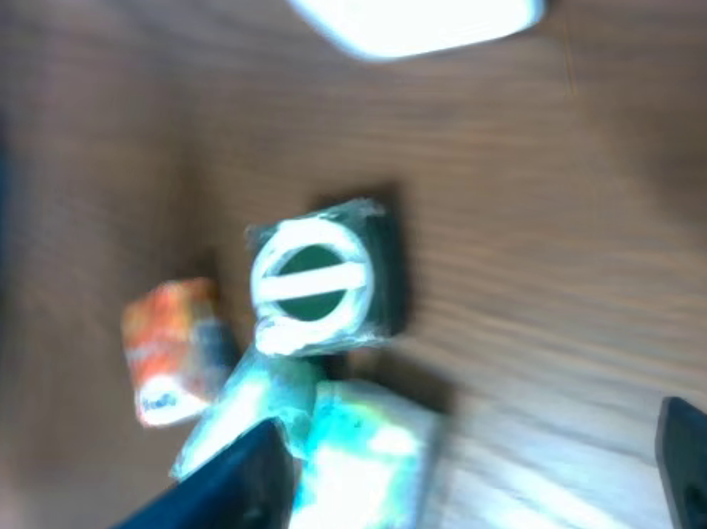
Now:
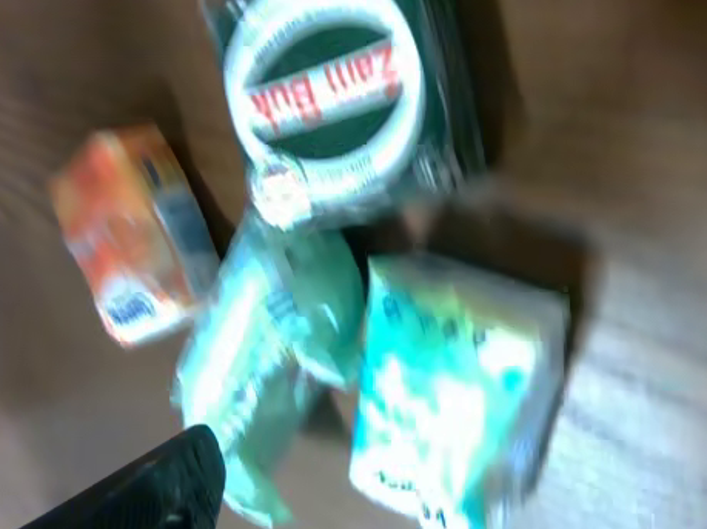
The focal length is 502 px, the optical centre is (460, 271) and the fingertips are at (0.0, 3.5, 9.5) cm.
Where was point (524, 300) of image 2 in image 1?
[418, 413]
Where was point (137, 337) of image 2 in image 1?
[158, 422]
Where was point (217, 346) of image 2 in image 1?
[218, 429]
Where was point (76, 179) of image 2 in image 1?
[146, 309]
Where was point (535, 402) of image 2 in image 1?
[417, 482]
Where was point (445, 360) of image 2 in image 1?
[367, 448]
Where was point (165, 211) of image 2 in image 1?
[198, 336]
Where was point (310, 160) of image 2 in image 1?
[297, 320]
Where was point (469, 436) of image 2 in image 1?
[375, 499]
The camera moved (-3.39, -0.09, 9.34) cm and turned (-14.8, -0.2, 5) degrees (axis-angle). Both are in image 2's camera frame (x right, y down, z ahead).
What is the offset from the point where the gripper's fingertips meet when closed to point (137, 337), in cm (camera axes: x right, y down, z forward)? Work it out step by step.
Same point in image 1: (158, 422)
Lens distortion: small
Without the rotation = (158, 422) rotated by (14.8, 0.2, -5) degrees = (183, 312)
Parallax in x = 183 - 137 = 46 px
Pixels from centre = 183 - 460 = -277 px
Depth = (focal length * move right - pixels from centre * move ahead) / parallax = (502 * (-3.39) - (-277) * 9.34) / 46 = (-1701.78 - (-2587.18)) / 46 = 885.4 / 46 = 19.2 cm
Right of the camera ≈ -12.5 cm
Down from the camera ≈ 2.6 cm
Offset = (right, down, depth) - fingertips = (-12.5, 2.6, 19.2) - (0.0, 3.5, 9.5) = (-12.5, -0.9, 9.7) cm
Is that point where the fingertips would close? no
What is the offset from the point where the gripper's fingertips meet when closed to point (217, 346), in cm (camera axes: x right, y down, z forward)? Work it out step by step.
Same point in image 1: (218, 429)
Lens distortion: small, but the shift is too small to rely on once the turn is undone
Depth by eye ≈ 15.4 cm
Right of the camera = (x - centre x) * depth / focal length = (217 - 460) * 15.4 / 502 = -7.5 cm
Down from the camera = (y - centre y) * depth / focal length = (346 - 271) * 15.4 / 502 = 2.3 cm
Offset = (right, down, depth) - fingertips = (-7.5, 2.3, 15.4) - (0.0, 3.5, 9.5) = (-7.5, -1.2, 5.9) cm
Is that point where the fingertips would close? no
